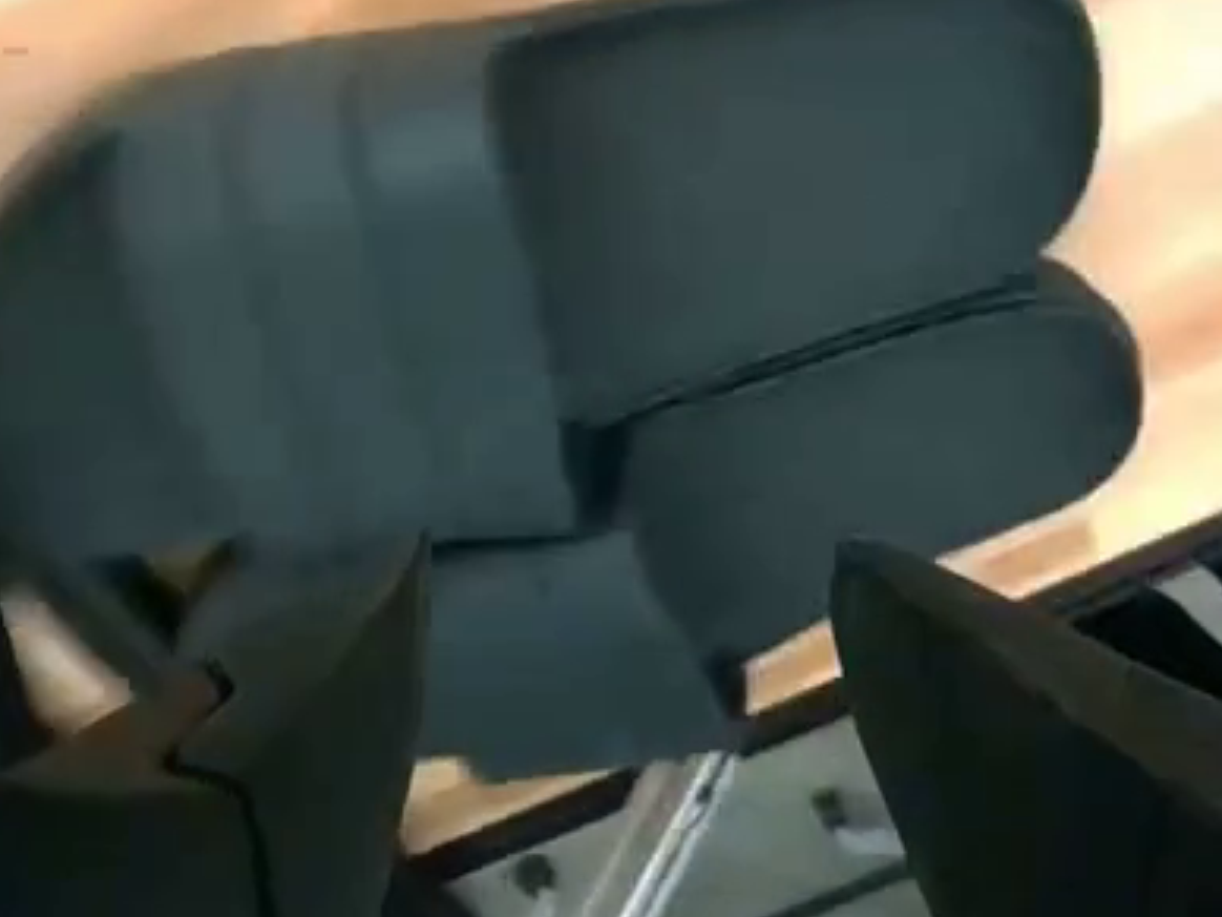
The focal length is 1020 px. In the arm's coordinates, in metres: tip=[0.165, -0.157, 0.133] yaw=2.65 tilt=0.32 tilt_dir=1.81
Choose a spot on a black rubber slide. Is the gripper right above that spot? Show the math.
Black rubber slide: at (388, 250)
Going straight down, the gripper lands at: (482, 215)
Gap right in the picture: about -0.018 m
Gap up in the picture: about -0.006 m
Picture right, in the arm's axes = (cos(yaw), sin(yaw)) = (cos(2.65), sin(2.65)) = (-0.882, 0.472)
Picture up, in the arm's axes = (-sin(yaw), cos(yaw)) = (-0.472, -0.882)
Move = gap right * picture right + gap up * picture up = -0.018 * (-0.882, 0.472) + (-0.006) * (-0.472, -0.882) = (0.019, -0.003) m
New position = tip + move = (0.165, -0.157) + (0.019, -0.003) = (0.184, -0.160) m
Length of the move = sqrt(0.019^2 + (-0.003)^2) = 0.019 m
Lined up (within 0.02 m)? 0.019 < 0.02, so yes
